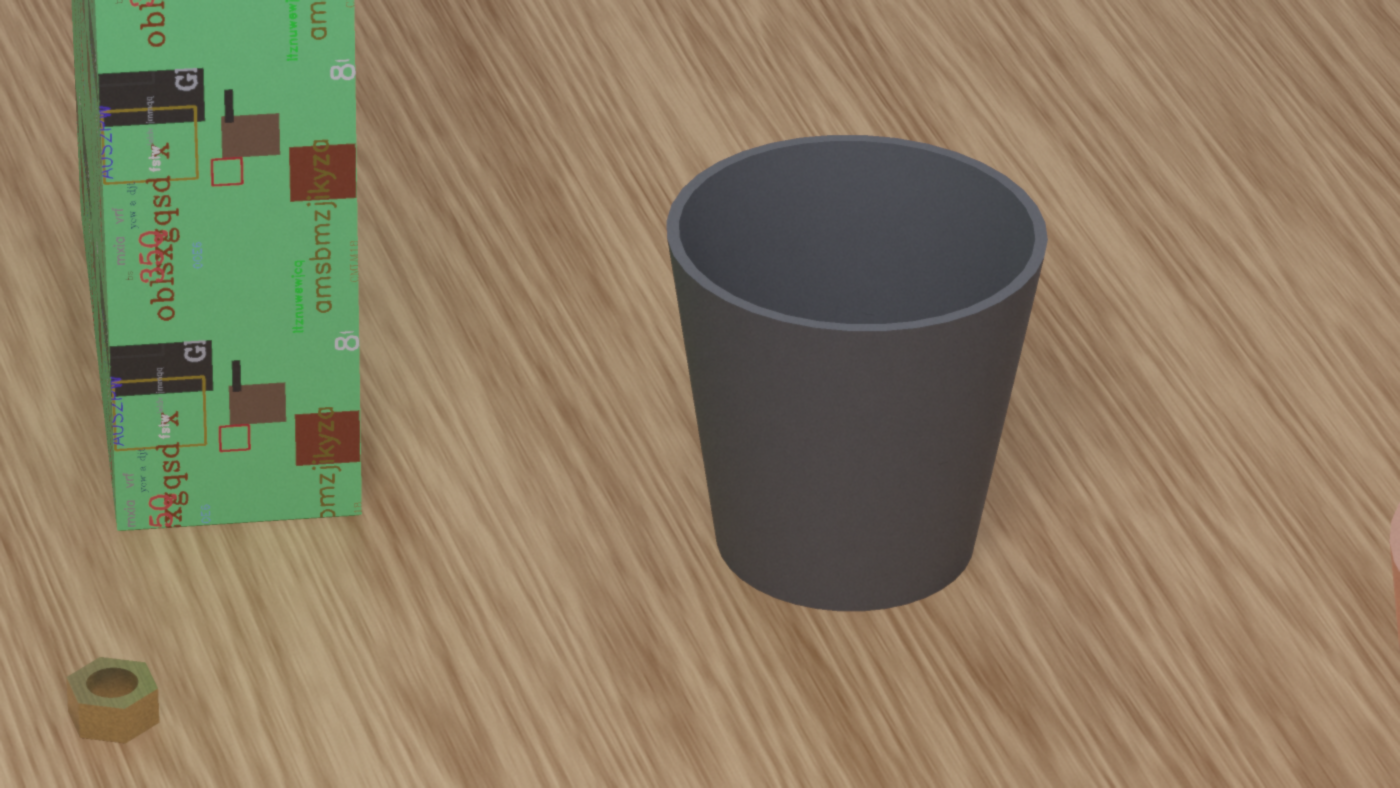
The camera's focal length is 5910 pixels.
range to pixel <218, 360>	4.7ft
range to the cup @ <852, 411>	4.6ft
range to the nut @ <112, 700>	4.5ft
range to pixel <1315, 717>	4.6ft
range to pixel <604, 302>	5.1ft
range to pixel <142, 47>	4.5ft
